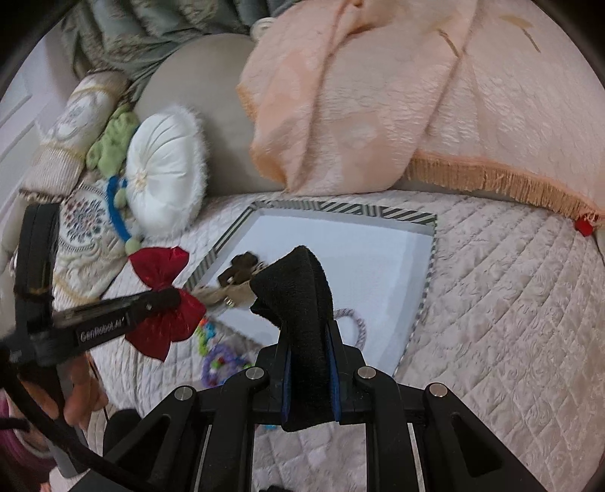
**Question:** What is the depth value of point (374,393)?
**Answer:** 6.5 cm

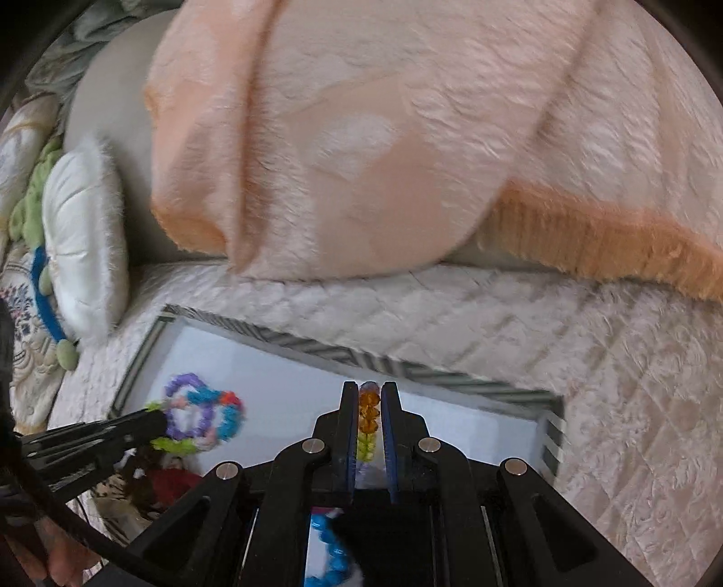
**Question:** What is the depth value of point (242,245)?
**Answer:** 25.1 cm

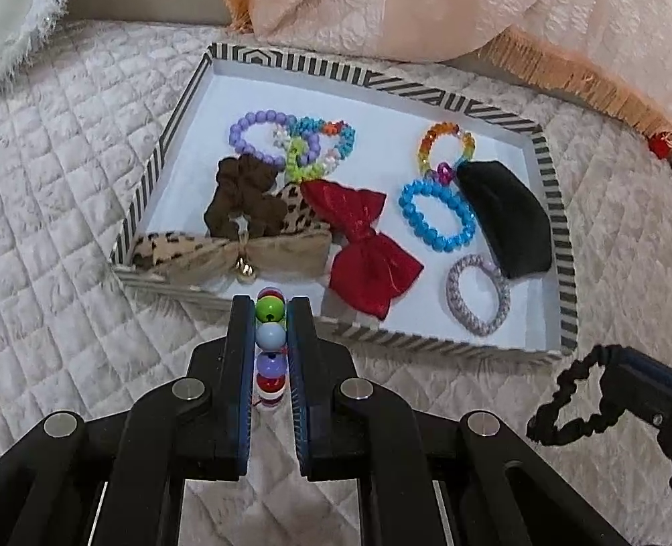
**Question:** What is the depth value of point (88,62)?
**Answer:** 33.3 cm

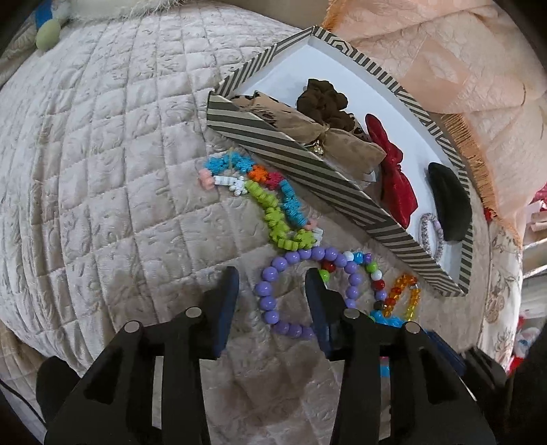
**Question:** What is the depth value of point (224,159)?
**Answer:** 13.2 cm

